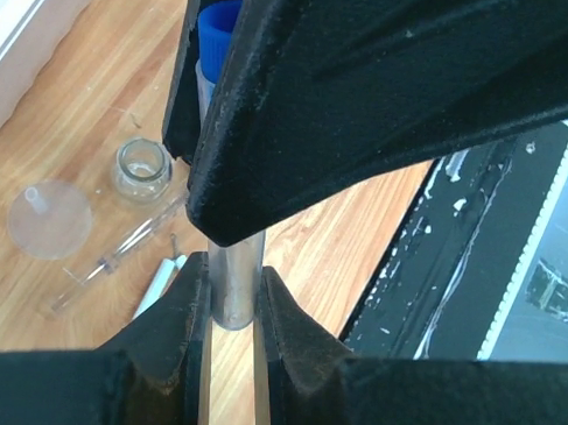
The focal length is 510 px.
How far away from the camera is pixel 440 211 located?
49.4cm

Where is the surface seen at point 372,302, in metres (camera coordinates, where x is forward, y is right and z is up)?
(0.456, 0.077, -0.080)

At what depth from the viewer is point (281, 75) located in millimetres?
62

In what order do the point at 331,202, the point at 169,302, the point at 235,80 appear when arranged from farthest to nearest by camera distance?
the point at 331,202 → the point at 169,302 → the point at 235,80

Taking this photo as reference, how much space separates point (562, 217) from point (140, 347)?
548mm

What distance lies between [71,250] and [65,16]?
18.3 cm

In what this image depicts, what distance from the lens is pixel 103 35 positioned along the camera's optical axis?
420 mm

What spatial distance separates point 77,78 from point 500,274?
0.425 metres

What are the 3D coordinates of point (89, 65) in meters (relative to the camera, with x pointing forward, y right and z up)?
(0.412, -0.166, 0.125)

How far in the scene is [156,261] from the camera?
402 mm

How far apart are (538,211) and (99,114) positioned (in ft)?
1.414

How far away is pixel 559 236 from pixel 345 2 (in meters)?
0.545

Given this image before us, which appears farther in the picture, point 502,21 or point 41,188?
point 41,188

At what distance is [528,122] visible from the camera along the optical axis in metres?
0.074

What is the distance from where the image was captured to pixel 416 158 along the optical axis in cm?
8.0

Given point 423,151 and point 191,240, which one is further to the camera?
point 191,240

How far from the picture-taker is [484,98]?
0.076m

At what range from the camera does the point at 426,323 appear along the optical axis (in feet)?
1.531

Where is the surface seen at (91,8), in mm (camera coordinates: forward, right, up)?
(421, -168, 178)

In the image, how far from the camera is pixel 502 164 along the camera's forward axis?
52.4 centimetres

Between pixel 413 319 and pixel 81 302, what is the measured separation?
0.287 metres

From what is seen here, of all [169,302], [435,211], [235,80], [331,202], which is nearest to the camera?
[235,80]

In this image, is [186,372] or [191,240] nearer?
[186,372]
